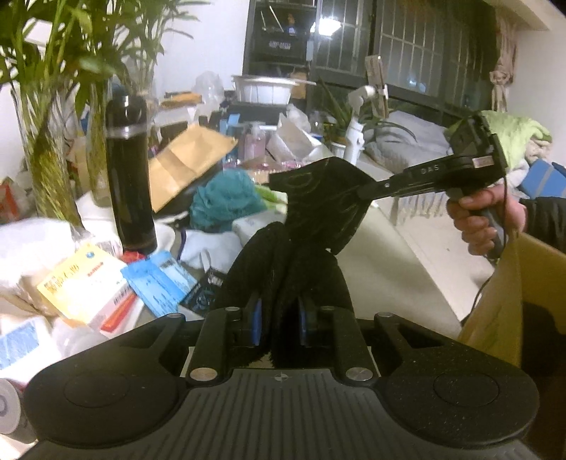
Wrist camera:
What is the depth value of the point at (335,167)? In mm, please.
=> 310
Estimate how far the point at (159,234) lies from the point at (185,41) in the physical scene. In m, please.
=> 1.313
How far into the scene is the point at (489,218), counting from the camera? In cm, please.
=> 22.2
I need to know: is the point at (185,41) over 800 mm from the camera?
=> yes
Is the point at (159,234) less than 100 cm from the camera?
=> yes
